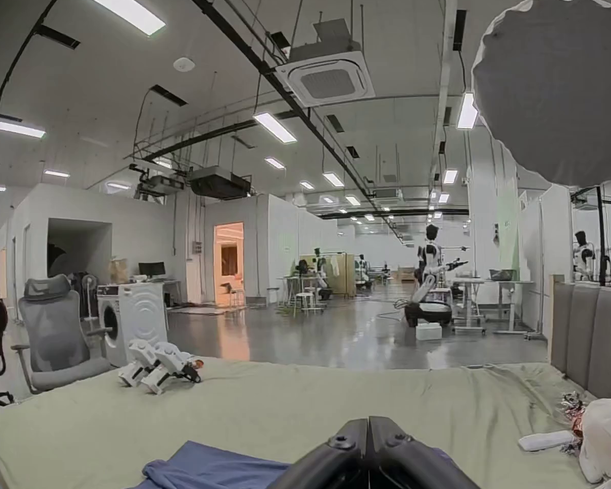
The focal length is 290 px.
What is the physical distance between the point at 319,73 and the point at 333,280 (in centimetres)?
534.0

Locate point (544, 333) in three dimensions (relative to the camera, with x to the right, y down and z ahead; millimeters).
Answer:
(2732, 947, 2437)

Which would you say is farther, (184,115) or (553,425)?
(184,115)

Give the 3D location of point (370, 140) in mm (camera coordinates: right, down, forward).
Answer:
(1804, -3158, 8245)

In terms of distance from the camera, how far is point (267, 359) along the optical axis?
2.987 metres

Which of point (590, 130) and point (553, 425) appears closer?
point (553, 425)

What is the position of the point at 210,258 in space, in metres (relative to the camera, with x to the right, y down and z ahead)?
(-2.740, 0.329, 8.192)

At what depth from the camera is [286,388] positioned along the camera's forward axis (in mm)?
957

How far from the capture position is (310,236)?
8.278 m

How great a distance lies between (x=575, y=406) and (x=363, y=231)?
292.17 inches

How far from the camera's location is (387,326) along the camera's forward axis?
421.8cm

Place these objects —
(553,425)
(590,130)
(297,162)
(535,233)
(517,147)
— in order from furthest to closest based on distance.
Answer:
(297,162) > (535,233) > (517,147) > (590,130) > (553,425)

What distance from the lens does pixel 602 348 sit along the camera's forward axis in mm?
476

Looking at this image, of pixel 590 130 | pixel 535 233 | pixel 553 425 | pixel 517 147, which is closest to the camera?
pixel 553 425

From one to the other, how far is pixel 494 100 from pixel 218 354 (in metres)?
3.506

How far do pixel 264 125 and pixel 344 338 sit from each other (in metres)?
3.734

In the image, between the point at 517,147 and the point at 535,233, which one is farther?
the point at 535,233

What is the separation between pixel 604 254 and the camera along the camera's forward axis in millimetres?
882

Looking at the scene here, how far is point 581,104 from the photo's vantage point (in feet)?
2.172

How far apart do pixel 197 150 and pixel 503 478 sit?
29.104ft

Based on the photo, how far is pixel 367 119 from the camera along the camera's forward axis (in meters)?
7.365

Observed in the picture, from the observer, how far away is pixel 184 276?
25.393 feet

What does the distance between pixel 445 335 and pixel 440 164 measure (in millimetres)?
5464
